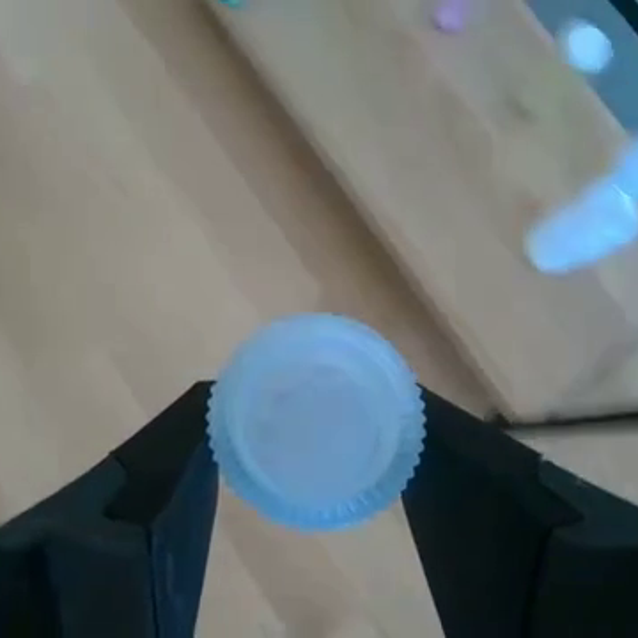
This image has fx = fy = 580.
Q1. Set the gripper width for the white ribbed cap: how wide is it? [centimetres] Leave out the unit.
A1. 3.2

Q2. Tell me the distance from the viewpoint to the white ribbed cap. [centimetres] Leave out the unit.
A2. 8.3

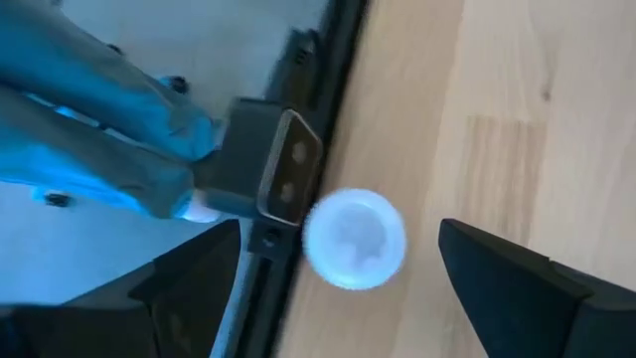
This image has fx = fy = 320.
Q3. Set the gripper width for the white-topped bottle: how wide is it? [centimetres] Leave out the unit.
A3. 3.4

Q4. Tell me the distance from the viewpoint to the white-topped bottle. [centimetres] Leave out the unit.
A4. 10.2

